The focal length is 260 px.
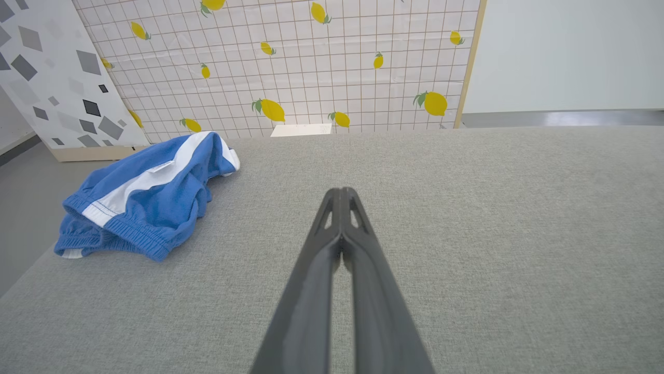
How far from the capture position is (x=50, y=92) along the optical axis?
97.6cm

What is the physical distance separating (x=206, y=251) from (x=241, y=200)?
7.6 cm

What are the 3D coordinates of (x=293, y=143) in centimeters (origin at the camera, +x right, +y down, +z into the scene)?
(-6.0, -5.9, 43.4)

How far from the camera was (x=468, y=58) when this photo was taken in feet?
2.644

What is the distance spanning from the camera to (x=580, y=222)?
24.8 centimetres

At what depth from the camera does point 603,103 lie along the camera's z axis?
101.1 cm

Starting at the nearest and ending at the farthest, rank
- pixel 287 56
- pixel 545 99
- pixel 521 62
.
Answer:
pixel 287 56 < pixel 521 62 < pixel 545 99

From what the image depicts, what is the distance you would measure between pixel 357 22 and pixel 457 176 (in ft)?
2.151

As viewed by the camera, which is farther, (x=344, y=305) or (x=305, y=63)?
(x=305, y=63)

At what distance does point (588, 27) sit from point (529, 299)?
3.933ft

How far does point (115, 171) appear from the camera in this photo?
10.83 inches

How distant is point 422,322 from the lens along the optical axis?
0.193 meters

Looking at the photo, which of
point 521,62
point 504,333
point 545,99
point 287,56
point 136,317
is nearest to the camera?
point 504,333

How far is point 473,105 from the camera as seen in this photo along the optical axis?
1.060 m

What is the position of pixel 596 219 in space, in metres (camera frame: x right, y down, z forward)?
(0.277, 0.043, 0.249)

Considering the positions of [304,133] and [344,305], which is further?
[304,133]

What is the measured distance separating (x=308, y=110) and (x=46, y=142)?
126.0 centimetres

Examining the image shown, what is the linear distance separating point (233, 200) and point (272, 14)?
0.694 meters

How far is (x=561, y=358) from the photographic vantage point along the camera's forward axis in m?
0.167

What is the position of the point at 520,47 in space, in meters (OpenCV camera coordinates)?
(0.713, -0.486, 0.914)

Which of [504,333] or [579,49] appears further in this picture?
[579,49]

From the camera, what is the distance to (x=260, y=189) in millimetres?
336

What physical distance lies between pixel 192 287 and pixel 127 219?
0.090 m
